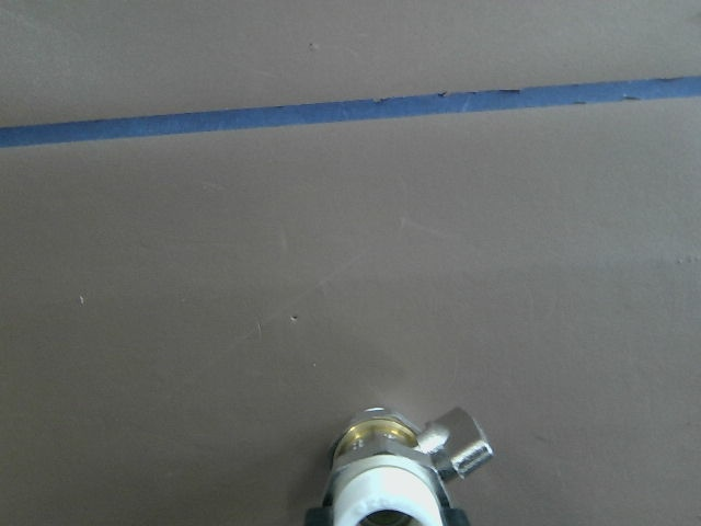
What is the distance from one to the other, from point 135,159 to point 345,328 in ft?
0.427

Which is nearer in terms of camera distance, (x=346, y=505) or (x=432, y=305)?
(x=346, y=505)

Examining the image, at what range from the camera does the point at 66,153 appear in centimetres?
24.8

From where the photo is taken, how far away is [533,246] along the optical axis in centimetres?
23.8

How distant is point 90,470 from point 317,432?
0.353 ft

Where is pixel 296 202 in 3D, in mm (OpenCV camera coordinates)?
(-26, -30, 243)

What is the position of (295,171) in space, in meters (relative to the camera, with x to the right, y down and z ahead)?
(-0.027, -0.045, 0.244)

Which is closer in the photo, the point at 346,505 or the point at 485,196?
the point at 346,505

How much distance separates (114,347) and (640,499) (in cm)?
25.2

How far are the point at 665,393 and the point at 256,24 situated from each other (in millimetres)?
260

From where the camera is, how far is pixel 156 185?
24.5 cm

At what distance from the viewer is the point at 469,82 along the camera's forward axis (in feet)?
0.801

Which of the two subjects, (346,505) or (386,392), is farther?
(386,392)

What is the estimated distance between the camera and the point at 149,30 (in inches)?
9.86

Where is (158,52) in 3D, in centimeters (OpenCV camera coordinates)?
(-9.4, -10.5, 24.9)

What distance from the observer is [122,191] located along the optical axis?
0.806 feet

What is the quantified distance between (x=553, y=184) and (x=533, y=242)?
0.096 ft

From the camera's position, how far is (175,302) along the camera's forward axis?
0.792ft

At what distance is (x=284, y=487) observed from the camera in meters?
0.234

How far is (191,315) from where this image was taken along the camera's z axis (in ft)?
0.790

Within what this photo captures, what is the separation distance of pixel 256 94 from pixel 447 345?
0.150 m
